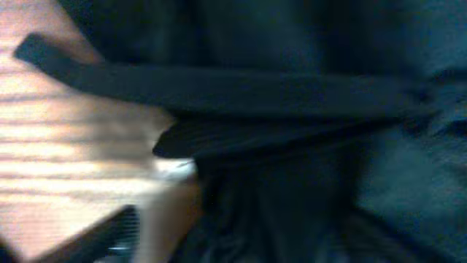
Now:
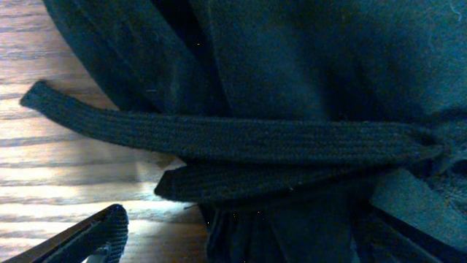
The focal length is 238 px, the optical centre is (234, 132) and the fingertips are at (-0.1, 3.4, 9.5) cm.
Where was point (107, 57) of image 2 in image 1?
[95, 6]
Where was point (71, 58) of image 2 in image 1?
[58, 7]
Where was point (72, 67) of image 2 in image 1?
[64, 18]
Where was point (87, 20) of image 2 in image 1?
out of view
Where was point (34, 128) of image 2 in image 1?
[28, 84]
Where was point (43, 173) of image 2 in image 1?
[41, 131]
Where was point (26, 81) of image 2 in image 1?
[18, 33]
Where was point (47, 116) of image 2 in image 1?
[40, 70]
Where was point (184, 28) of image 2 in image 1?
out of view
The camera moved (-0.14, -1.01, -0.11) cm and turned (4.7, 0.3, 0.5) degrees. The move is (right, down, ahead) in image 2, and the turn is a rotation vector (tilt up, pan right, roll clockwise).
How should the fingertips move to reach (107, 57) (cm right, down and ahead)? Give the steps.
Match in image 1: (95, 6)
Lens distortion: small
With the camera's turn undone = (95, 6) rotated by (-4.7, -0.3, -0.5) degrees = (98, 31)
Parallax in y = 31 - 57 = -26 px
Pixels from centre = 31 - 132 = -101 px
Depth = (focal length × move down - pixels from centre × move ahead) / parallax = (238 × (-1.01) - (-101) × (-0.11)) / (-26) = (-240.38 - 11.11) / (-26) = -251.49 / (-26) = 9.7 cm
Right of the camera = (x - centre x) × depth / focal length = (107 - 234) × 9.7 / 238 = -5.2 cm
Down from the camera = (y - centre y) × depth / focal length = (57 - 132) × 9.7 / 238 = -3.1 cm
Offset = (right, down, depth) - fingertips = (-5.2, -3.1, 9.7) - (-0.1, 3.4, 9.5) = (-5.1, -6.5, 0.2) cm
Is that point where the fingertips would close? no
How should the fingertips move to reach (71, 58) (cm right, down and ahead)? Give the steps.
Match in image 1: (58, 7)
Lens distortion: small
With the camera's turn undone = (58, 7) rotated by (-4.7, -0.3, -0.5) degrees = (62, 32)
Parallax in y = 32 - 58 = -26 px
Pixels from centre = 32 - 132 = -100 px
Depth = (focal length × move down - pixels from centre × move ahead) / parallax = (238 × (-1.01) - (-100) × (-0.11)) / (-26) = (-240.38 - 11) / (-26) = -251.38 / (-26) = 9.7 cm
Right of the camera = (x - centre x) × depth / focal length = (71 - 234) × 9.7 / 238 = -6.6 cm
Down from the camera = (y - centre y) × depth / focal length = (58 - 132) × 9.7 / 238 = -3.0 cm
Offset = (right, down, depth) - fingertips = (-6.6, -3.0, 9.7) - (-0.1, 3.4, 9.5) = (-6.5, -6.4, 0.2) cm
Is that point where the fingertips would close? no
